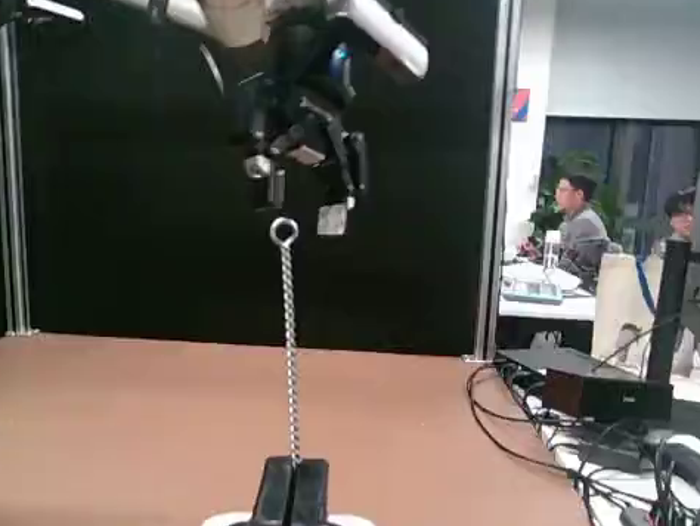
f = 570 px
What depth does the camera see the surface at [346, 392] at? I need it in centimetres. Approx. 110.4 cm.
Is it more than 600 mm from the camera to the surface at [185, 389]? Yes.
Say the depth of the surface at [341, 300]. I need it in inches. Approx. 53.6 in.
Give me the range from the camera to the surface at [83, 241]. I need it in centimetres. Approx. 136.1 cm.
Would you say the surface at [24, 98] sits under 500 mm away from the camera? No.
